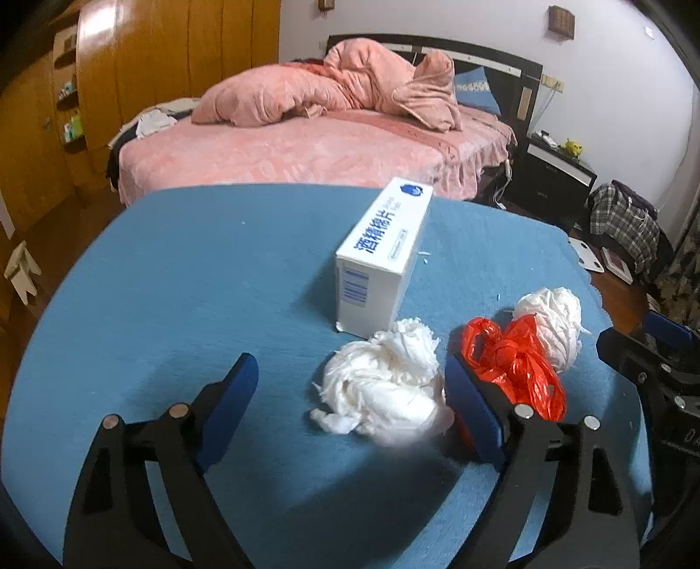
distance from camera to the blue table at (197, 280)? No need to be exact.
178 mm.
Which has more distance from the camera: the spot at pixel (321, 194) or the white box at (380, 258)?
The spot at pixel (321, 194).
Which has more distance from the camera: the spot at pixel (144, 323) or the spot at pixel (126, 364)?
The spot at pixel (144, 323).
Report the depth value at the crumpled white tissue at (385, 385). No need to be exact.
103 mm.
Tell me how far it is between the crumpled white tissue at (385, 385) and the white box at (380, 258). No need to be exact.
54 mm.
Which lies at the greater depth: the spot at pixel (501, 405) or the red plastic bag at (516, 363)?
The red plastic bag at (516, 363).
